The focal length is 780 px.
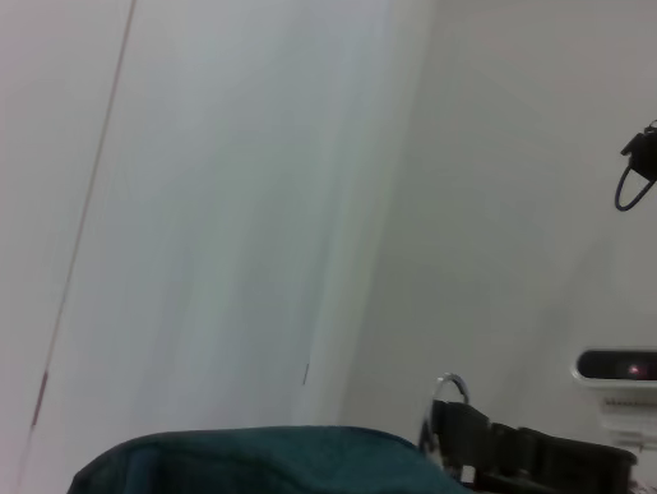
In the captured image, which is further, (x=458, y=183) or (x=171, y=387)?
(x=458, y=183)

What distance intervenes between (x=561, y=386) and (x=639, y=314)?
196 mm

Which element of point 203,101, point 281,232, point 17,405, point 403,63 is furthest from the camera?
point 403,63

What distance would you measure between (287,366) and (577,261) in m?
0.659

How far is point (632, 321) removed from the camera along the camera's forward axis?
4.889 feet

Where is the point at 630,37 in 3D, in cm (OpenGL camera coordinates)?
(56.8, 39.4, -151.0)

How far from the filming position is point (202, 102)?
727mm

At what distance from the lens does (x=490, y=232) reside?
153.3 cm

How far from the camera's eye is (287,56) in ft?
2.926

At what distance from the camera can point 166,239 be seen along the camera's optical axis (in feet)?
2.360

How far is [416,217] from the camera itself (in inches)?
61.21

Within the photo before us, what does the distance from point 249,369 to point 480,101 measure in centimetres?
81.0

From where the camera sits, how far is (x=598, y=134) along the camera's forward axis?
4.953ft

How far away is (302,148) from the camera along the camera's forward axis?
1.000m

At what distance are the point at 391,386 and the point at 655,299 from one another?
1.706 feet

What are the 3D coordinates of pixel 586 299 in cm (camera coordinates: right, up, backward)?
(48.9, -10.0, -150.2)

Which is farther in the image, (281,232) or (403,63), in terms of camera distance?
(403,63)

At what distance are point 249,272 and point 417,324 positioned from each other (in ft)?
2.251

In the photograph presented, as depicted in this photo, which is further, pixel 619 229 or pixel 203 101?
pixel 619 229

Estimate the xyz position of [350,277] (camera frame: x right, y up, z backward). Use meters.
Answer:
(0.039, -0.055, -1.391)

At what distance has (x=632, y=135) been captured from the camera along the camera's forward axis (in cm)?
150.0

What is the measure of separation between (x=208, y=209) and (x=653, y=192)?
39.78 inches

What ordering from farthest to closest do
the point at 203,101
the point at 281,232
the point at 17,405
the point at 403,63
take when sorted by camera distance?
the point at 403,63 → the point at 281,232 → the point at 203,101 → the point at 17,405
